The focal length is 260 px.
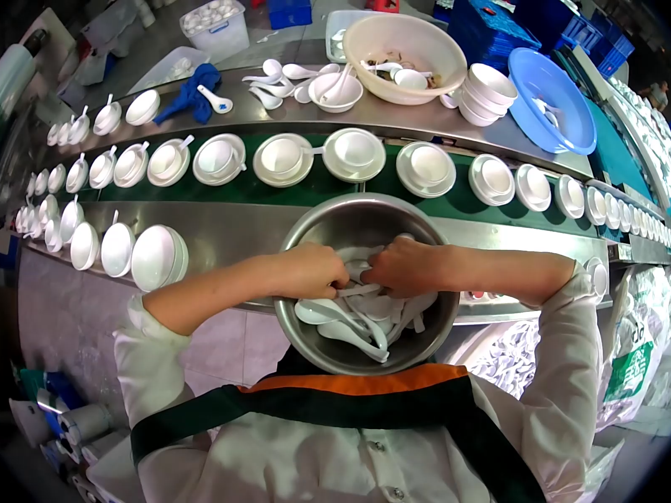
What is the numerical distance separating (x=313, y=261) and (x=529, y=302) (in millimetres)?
271

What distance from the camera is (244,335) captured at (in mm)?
1285

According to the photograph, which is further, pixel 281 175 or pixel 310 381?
pixel 281 175

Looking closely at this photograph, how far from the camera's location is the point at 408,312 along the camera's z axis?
36.6 cm

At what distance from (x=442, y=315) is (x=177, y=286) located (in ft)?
1.13

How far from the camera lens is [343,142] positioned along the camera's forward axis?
47.1 centimetres

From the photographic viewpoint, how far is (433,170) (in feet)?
1.55

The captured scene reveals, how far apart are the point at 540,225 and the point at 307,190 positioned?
1.894 feet

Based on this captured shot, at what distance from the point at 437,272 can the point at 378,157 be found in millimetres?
277

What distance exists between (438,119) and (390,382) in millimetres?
535

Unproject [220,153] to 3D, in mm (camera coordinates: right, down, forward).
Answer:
(-251, -211, 494)

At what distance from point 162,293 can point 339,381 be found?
0.735 ft

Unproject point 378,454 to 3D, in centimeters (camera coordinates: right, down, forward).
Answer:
(3.6, 16.8, 16.1)

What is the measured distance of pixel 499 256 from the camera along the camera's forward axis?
245 millimetres

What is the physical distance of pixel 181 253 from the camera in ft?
1.27

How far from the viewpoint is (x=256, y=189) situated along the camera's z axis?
0.53m

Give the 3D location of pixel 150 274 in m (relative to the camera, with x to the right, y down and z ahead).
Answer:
(-0.328, 0.046, 0.373)

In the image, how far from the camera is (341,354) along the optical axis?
0.36 meters

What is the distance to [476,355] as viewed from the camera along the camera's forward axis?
1.857 ft
